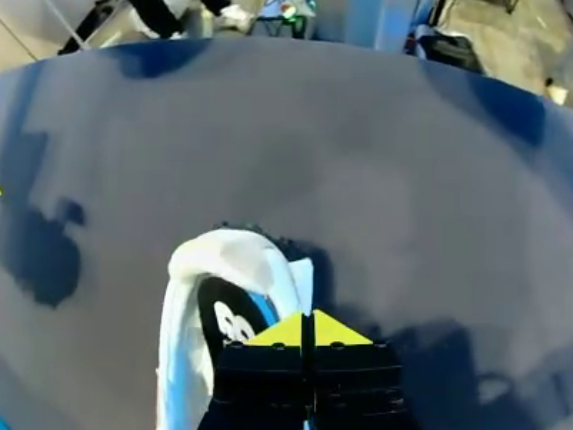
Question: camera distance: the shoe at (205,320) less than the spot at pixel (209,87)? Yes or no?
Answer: Yes

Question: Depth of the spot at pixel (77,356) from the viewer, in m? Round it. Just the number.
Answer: 0.25

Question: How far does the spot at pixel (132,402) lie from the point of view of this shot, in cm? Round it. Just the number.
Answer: 23

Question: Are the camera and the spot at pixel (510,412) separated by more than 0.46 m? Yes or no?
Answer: No

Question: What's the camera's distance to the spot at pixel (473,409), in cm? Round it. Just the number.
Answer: 19

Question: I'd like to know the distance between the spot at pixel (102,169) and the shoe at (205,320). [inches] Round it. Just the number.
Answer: 9

